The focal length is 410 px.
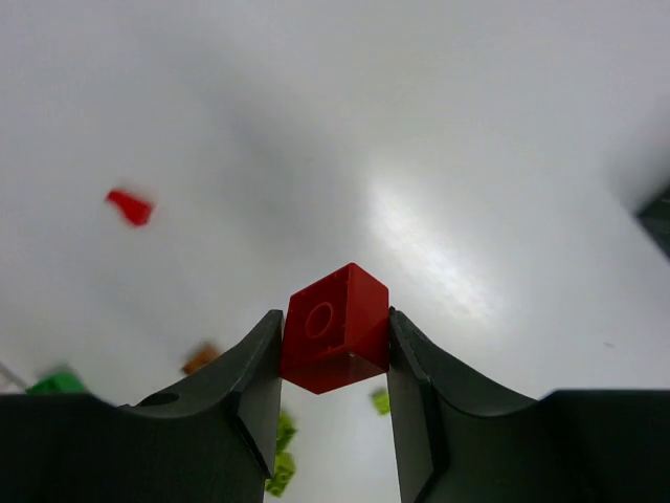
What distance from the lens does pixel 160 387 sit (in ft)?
1.198

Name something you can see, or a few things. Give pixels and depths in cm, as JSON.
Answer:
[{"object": "red lego", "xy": [333, 341], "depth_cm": 12.2}]

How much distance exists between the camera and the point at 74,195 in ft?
1.107

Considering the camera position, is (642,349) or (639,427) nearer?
(639,427)

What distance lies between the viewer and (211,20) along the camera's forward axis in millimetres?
315

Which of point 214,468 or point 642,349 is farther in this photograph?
point 642,349

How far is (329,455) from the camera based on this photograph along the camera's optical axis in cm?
37.6

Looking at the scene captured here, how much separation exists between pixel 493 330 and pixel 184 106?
1.038 feet

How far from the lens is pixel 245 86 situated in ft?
1.059

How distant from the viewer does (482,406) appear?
0.063 metres

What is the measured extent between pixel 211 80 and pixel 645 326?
1.372 ft

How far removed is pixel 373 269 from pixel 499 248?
0.352 feet

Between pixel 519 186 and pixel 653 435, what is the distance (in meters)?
0.333

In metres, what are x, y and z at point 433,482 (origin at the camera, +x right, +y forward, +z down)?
(0.016, 0.070, 0.039)

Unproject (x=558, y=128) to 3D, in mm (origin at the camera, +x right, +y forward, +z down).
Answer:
(173, 327, -103)

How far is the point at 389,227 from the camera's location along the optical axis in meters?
0.341

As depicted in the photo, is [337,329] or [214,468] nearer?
[214,468]

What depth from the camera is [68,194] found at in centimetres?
33.7
